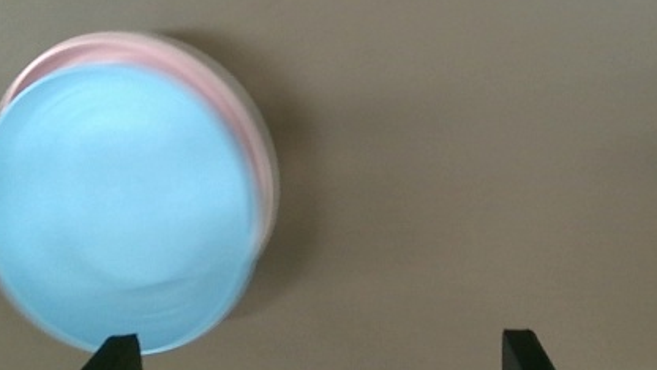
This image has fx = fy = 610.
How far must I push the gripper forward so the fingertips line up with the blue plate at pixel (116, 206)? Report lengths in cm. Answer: 22.0cm
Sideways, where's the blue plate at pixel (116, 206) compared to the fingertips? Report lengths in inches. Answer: left 5.6in
